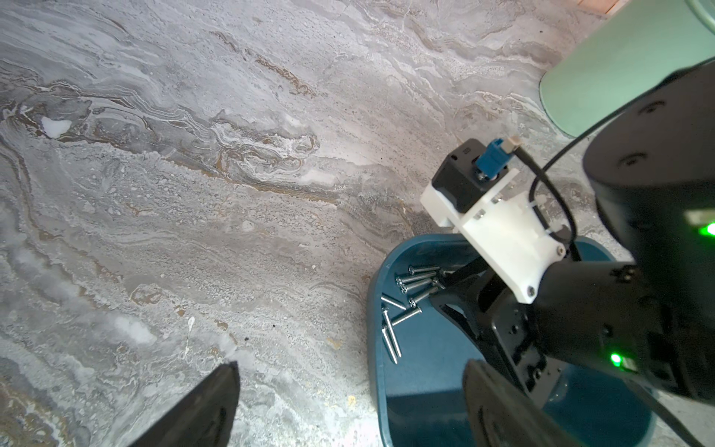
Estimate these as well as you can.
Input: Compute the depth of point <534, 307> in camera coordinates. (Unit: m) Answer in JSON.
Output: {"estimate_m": 0.154}
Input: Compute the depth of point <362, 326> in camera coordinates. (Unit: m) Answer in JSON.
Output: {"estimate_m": 0.231}
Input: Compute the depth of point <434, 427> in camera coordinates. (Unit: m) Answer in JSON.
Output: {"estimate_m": 0.221}
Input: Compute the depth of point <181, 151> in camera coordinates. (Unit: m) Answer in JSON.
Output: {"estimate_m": 0.230}
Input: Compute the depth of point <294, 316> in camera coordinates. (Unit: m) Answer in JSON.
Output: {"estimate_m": 0.221}
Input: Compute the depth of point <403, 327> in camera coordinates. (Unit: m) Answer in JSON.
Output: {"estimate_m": 0.236}
